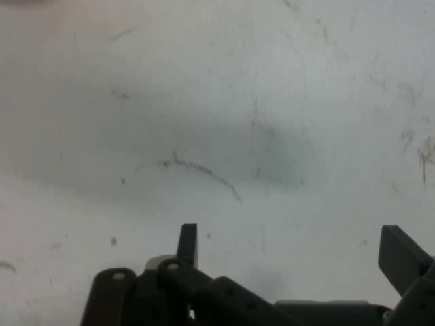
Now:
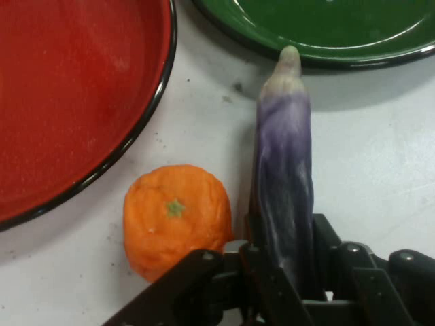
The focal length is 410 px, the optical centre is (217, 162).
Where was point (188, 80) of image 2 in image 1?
out of view
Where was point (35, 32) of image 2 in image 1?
out of view
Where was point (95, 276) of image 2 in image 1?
out of view
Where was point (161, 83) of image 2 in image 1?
out of view
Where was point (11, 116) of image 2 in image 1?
out of view
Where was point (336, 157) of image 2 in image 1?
out of view
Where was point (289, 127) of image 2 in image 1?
out of view
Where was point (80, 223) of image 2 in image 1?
out of view
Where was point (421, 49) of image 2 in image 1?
out of view
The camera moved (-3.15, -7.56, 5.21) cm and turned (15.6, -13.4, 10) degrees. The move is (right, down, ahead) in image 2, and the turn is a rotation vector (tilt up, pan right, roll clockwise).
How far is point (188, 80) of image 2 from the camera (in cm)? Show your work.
Same point in image 1: out of view, so can't triangulate
Depth ≈ 26.9 cm
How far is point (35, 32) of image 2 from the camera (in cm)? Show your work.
Same point in image 1: out of view, so can't triangulate
Depth ≈ 29.2 cm
